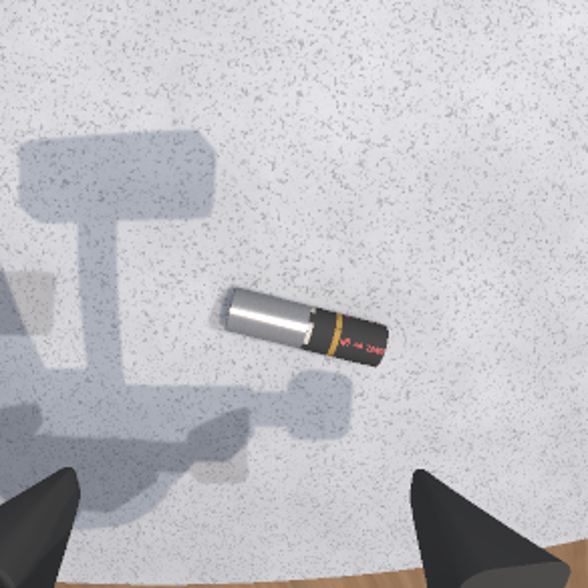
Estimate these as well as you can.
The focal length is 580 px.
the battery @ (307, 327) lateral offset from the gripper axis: 0.022 m right
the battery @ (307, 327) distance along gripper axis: 0.084 m
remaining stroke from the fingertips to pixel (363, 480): 0.100 m
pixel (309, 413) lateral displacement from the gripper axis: 0.025 m right
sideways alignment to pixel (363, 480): 0.053 m right
